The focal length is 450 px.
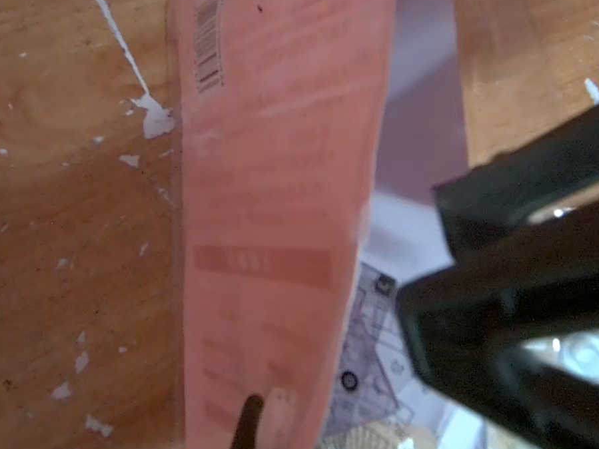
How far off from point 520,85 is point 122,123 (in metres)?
0.145

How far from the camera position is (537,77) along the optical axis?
0.174m

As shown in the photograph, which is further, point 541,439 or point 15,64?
point 15,64

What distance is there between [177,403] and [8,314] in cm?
5.2

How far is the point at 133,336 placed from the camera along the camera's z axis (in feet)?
0.425

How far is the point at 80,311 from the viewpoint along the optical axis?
0.126 meters

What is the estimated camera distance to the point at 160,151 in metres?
0.133

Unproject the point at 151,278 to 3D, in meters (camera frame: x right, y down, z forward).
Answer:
(-0.043, 0.014, 0.131)

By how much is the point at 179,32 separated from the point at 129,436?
0.367 feet

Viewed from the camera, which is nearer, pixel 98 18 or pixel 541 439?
pixel 541 439

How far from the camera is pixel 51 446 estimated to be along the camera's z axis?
0.123m

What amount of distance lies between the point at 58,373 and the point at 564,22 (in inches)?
8.42

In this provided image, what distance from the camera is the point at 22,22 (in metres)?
0.122

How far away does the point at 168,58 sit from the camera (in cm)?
13.4

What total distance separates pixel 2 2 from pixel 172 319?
0.331 feet

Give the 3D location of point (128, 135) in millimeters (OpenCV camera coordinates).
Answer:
(-52, -25, 130)

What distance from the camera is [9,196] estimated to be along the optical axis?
0.121 metres

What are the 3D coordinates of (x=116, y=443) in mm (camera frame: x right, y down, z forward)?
(-51, 55, 128)

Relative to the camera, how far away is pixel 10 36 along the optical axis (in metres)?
0.121

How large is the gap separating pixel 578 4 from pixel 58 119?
0.201 m
